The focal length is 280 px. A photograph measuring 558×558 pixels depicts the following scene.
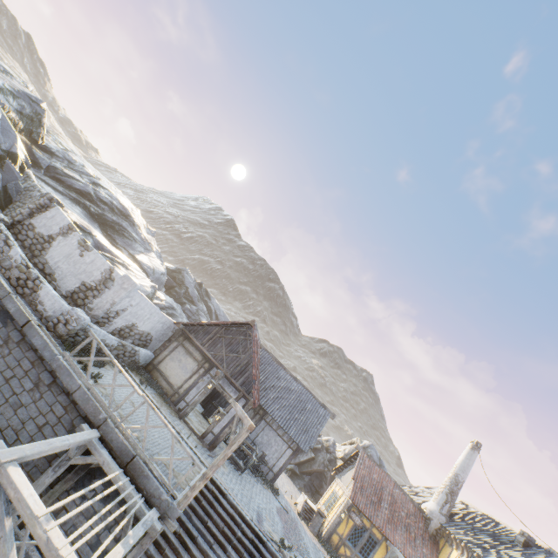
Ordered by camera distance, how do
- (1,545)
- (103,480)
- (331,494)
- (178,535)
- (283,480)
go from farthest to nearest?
(283,480)
(331,494)
(178,535)
(103,480)
(1,545)

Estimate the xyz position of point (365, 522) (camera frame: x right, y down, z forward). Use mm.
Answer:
(5407, 15190, 17391)

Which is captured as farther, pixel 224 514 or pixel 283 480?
pixel 283 480

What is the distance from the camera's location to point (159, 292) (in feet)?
89.8

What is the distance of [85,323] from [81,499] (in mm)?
5522

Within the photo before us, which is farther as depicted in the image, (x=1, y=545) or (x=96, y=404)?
(x=96, y=404)

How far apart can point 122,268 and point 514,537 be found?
96.7ft

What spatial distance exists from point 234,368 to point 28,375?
8.39 meters

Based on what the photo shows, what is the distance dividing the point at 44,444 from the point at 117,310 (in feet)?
21.0

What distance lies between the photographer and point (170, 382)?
14844 mm

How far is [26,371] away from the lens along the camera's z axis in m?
9.23

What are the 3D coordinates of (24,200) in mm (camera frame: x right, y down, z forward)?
(-12461, -3869, 13680)

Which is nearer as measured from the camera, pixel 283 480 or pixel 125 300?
pixel 125 300

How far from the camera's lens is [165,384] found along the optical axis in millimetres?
14789

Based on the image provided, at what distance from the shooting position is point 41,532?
4.93 metres

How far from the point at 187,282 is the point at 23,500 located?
98.2ft

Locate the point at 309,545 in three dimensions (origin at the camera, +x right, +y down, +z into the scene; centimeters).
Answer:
(165, 1417, 1484)

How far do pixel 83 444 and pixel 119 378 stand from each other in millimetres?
4586

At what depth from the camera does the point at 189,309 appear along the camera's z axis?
31531 mm

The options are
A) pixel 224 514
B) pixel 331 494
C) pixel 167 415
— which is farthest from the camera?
pixel 331 494

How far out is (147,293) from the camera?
17781 millimetres

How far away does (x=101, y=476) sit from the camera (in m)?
8.23

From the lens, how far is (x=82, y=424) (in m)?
8.03
